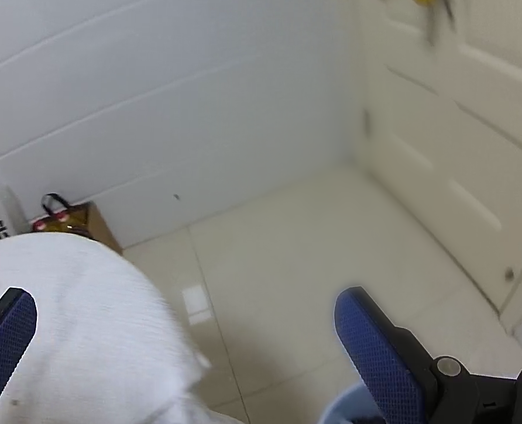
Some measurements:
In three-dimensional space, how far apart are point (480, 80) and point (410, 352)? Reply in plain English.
The distance is about 84.9cm.
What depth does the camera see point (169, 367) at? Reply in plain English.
Roughly 26.8cm from the viewpoint.
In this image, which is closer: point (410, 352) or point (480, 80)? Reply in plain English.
Point (410, 352) is nearer the lens.
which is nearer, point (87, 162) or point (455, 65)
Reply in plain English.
Should be point (455, 65).
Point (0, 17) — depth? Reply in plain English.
Close to 71.5cm.
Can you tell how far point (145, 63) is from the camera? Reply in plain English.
98.5cm from the camera.
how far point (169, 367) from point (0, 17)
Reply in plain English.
104.3cm or so.
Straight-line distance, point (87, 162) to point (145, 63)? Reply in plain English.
It comes to 38.6cm.
